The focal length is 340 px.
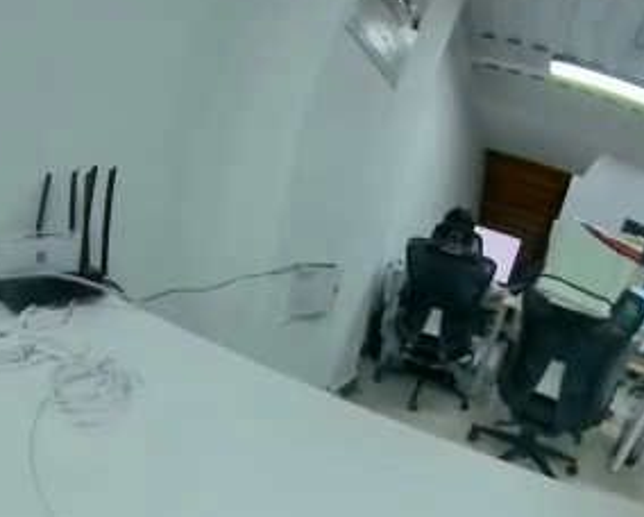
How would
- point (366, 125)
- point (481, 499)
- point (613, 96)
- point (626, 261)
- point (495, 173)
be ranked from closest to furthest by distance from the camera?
point (481, 499) → point (626, 261) → point (366, 125) → point (613, 96) → point (495, 173)

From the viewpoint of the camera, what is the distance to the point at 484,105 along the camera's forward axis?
351.6cm

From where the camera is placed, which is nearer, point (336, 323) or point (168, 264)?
point (168, 264)

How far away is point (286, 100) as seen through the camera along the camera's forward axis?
1.113 meters

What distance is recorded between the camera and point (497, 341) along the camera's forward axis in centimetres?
197.6

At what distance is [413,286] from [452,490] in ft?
5.521

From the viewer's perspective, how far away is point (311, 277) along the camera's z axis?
1.363 meters

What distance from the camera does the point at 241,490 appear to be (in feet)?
0.797

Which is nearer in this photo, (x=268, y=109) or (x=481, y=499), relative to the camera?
(x=481, y=499)

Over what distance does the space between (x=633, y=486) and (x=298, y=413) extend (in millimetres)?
2043

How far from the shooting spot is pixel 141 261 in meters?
0.858

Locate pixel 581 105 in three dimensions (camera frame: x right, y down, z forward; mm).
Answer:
(2237, -1660, 2719)

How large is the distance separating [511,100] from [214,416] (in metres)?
3.949

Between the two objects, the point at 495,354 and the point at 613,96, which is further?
the point at 613,96

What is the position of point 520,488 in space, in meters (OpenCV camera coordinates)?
(0.194, 0.231, 0.254)

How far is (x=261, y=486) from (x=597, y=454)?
2176 millimetres

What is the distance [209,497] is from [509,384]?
1372mm

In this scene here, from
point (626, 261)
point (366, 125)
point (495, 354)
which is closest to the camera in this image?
point (626, 261)

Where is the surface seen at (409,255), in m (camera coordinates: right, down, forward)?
(0.464, -0.031, 1.881)

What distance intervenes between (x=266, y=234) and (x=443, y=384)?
160.4 centimetres

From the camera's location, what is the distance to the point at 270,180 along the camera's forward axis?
3.656 ft

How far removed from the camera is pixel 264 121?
44.33 inches

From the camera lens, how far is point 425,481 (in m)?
0.266
